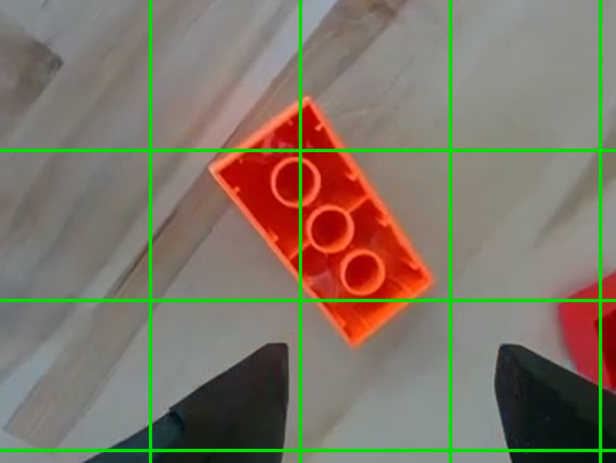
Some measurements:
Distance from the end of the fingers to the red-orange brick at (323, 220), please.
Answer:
Roughly 5.9 centimeters
